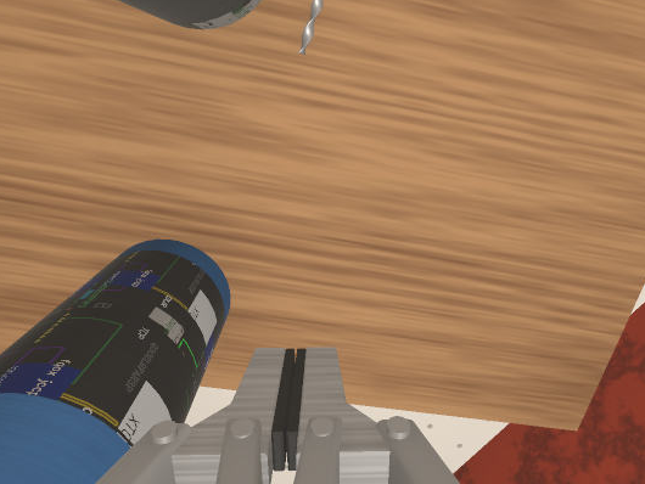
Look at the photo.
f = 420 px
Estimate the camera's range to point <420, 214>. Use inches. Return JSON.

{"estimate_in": 8.0}

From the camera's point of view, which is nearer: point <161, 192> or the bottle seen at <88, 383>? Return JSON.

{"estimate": "bottle seen at <88, 383>"}

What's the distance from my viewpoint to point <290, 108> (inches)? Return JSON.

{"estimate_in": 7.4}

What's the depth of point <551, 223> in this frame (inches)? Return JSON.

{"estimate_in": 8.1}

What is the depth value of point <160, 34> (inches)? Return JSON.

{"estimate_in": 7.0}

